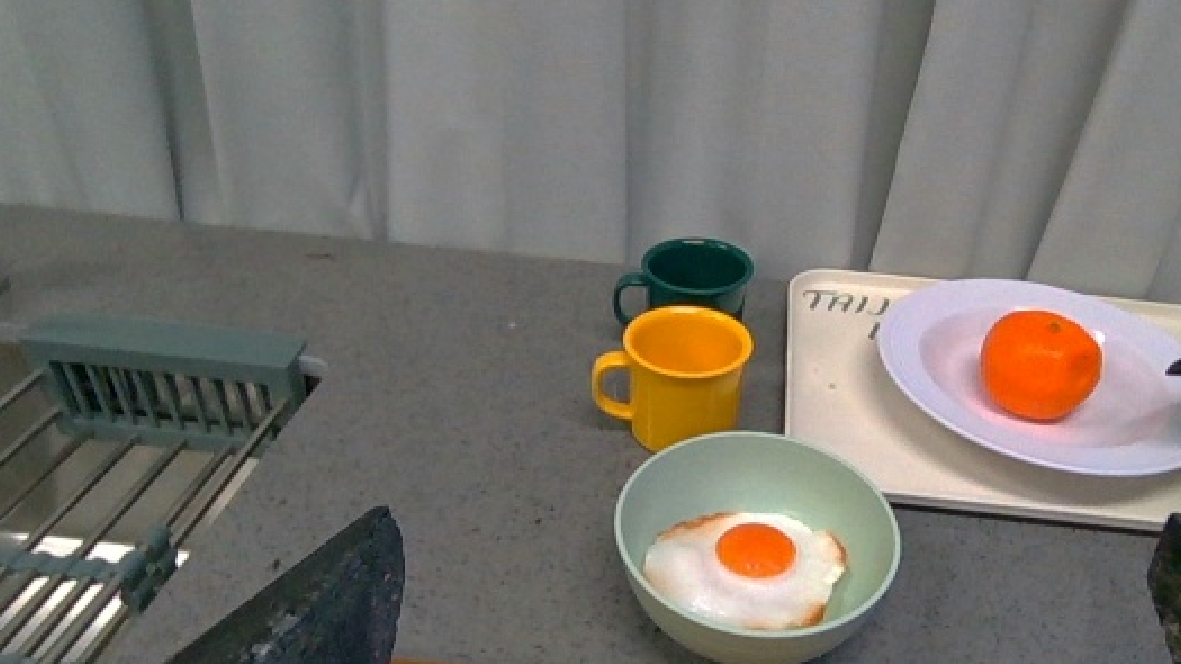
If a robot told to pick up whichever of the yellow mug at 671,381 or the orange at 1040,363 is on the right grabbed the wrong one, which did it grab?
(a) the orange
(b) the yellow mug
(b)
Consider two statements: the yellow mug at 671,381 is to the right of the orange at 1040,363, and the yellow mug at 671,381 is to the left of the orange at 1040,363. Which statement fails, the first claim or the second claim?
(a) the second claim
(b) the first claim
(b)
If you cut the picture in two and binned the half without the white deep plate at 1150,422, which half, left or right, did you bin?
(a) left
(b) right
(a)
